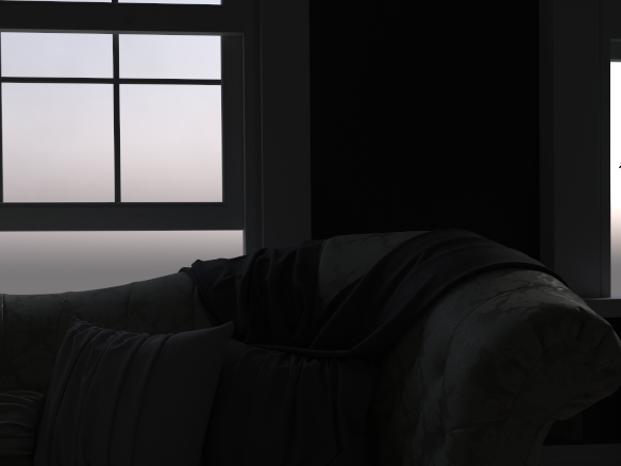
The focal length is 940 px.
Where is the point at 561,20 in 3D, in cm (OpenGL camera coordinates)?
(94, 80, -369)

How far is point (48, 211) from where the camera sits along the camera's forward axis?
3402 mm

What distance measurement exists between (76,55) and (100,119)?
0.82ft

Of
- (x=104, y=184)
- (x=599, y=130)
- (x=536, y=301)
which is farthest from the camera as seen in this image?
(x=599, y=130)

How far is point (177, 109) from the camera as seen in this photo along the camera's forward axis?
3.53m

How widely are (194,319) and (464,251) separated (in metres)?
0.86

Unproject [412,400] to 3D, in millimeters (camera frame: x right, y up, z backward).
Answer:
(254, -421, -2367)

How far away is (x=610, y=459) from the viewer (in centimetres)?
377

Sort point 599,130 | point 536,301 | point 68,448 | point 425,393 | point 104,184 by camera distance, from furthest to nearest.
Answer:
1. point 599,130
2. point 104,184
3. point 68,448
4. point 425,393
5. point 536,301

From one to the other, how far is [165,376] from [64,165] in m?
1.28

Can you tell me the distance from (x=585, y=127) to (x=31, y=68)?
2.09 metres

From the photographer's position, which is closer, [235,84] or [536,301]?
[536,301]

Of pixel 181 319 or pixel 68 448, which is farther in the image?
pixel 181 319

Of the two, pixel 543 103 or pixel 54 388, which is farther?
pixel 543 103

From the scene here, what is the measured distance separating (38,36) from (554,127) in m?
1.95

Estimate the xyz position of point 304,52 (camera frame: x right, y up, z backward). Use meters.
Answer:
(-0.02, 0.66, -3.51)

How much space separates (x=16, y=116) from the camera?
3.42m

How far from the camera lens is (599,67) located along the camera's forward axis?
3754mm

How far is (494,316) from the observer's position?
209 cm

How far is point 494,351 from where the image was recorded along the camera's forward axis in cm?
200

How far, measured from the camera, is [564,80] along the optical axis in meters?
3.68

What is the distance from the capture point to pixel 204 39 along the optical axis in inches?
140

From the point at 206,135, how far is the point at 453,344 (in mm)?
1672
